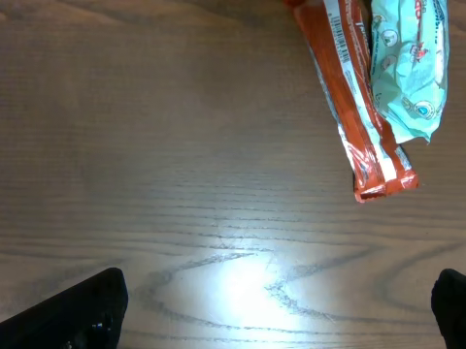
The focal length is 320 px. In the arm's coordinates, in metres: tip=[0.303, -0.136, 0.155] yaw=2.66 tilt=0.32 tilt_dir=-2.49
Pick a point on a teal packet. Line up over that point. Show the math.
Teal packet: at (410, 20)
Spot straight below the gripper: (249, 182)
Error right in the image ≈ 0.103 m
Error up in the image ≈ 0.115 m
Image right, in the arm's axes = (cos(yaw), sin(yaw)) = (cos(2.66), sin(2.66)) = (-0.886, 0.463)
Image up, in the arm's axes = (-sin(yaw), cos(yaw)) = (-0.463, -0.886)
Move = error right × image right + error up × image up = 0.103 × (-0.886, 0.463) + 0.115 × (-0.463, -0.886) = (-0.145, -0.054) m
Target = tip + move = (0.303, -0.136) + (-0.145, -0.054) = (0.158, -0.190) m
Distance to move = √((-0.145)² + (-0.054)²) = 0.155 m
Lined up before moving (within 0.02 m)? 0.155 ≥ 0.02, so no
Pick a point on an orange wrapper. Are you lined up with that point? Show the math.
Orange wrapper: at (328, 18)
Spot straight below the gripper: (249, 182)
Error right in the image ≈ 0.053 m
Error up in the image ≈ 0.118 m
Image right, in the arm's axes = (cos(yaw), sin(yaw)) = (cos(2.66), sin(2.66)) = (-0.886, 0.463)
Image up, in the arm's axes = (-sin(yaw), cos(yaw)) = (-0.463, -0.886)
Move = error right × image right + error up × image up = 0.053 × (-0.886, 0.463) + 0.118 × (-0.463, -0.886) = (-0.102, -0.080) m
Target = tip + move = (0.303, -0.136) + (-0.102, -0.080) = (0.201, -0.216) m
Distance to move = √((-0.102)² + (-0.080)²) = 0.130 m
Lined up (within 0.02 m)? 0.130 ≥ 0.02, so no
